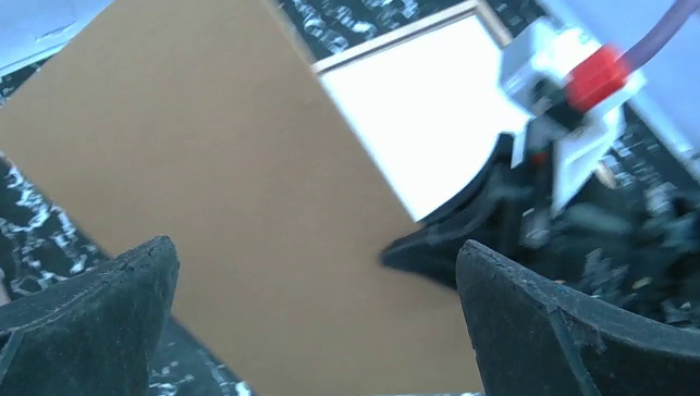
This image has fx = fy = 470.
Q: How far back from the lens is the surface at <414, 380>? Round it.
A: Around 16 inches.
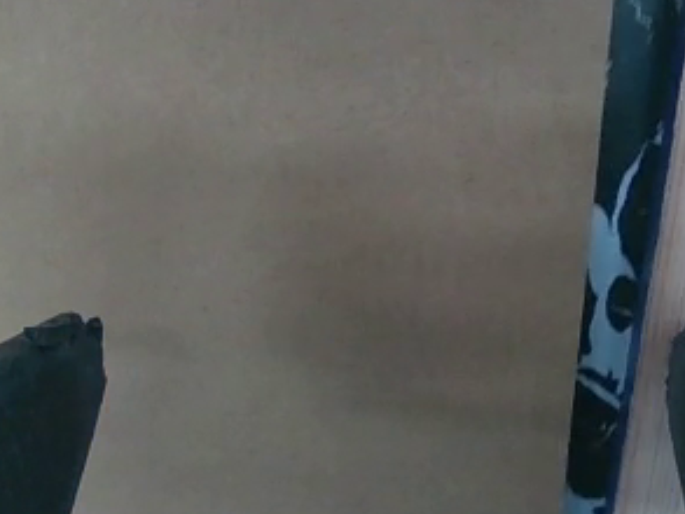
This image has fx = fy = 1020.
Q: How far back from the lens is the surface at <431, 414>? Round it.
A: Around 7 inches.
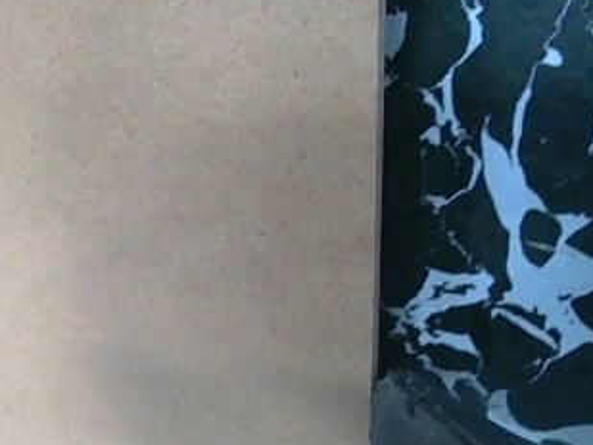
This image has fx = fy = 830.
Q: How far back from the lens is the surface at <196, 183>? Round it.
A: Around 7 inches.
